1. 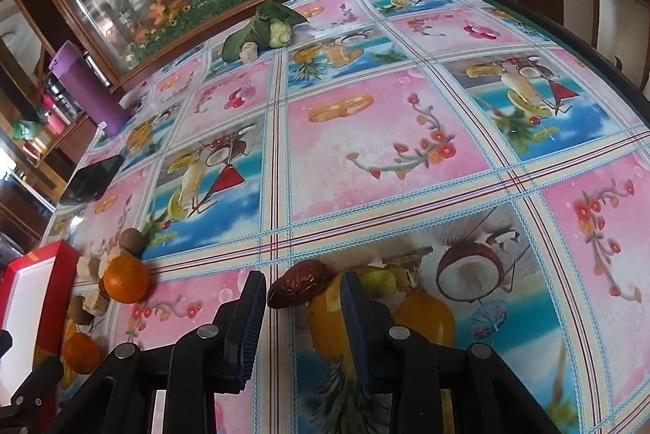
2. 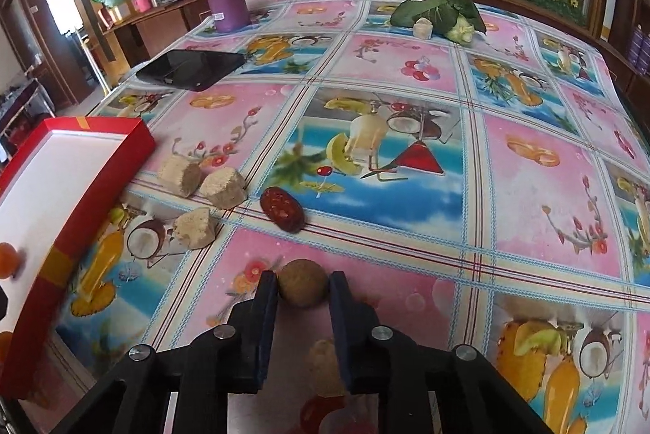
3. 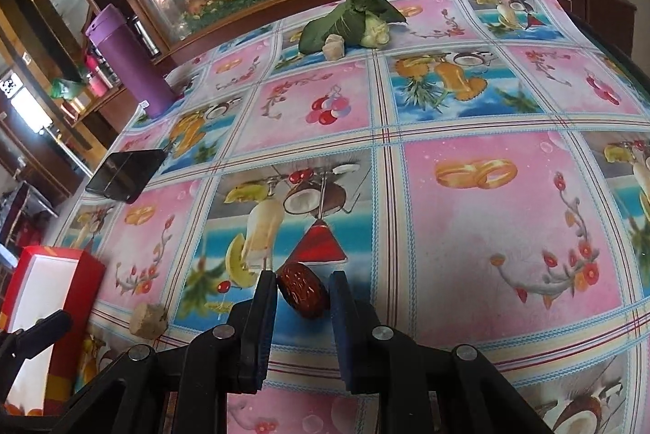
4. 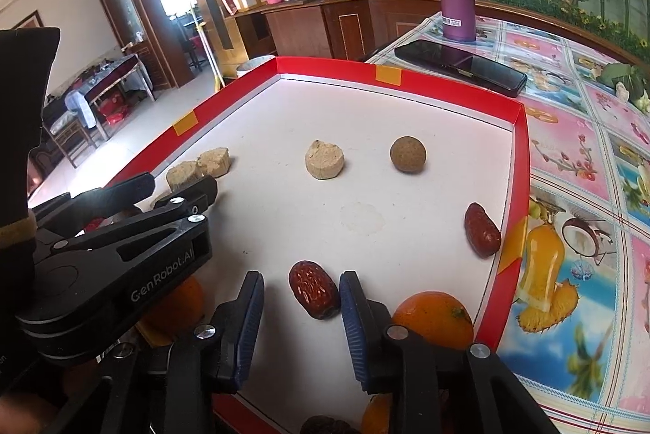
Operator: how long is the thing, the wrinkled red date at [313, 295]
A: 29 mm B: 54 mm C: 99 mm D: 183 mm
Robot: A
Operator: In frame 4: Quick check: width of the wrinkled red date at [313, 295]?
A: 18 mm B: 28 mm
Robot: A
